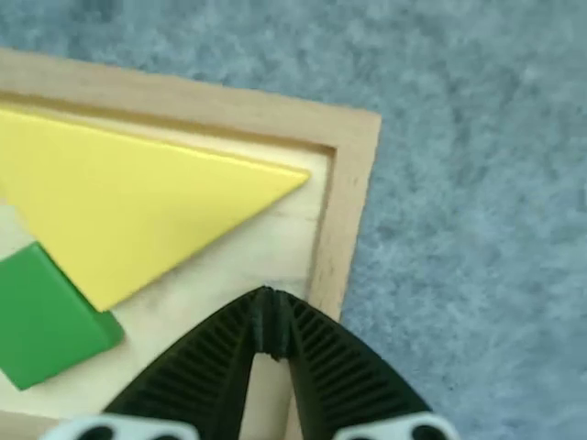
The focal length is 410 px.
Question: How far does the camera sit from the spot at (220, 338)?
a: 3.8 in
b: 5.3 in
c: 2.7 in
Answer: a

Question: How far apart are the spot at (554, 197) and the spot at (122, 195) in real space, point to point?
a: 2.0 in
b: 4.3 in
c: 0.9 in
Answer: b

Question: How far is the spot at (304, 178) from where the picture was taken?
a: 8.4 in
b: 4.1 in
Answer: b

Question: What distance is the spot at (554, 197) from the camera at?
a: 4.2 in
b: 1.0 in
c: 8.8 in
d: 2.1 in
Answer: a

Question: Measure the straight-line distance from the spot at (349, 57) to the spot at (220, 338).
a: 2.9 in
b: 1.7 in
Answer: a

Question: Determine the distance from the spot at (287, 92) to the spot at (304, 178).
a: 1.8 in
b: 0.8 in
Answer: b

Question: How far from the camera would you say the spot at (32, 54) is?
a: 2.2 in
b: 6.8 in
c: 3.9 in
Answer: c

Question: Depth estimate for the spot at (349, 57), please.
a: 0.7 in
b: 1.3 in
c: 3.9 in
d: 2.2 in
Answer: c

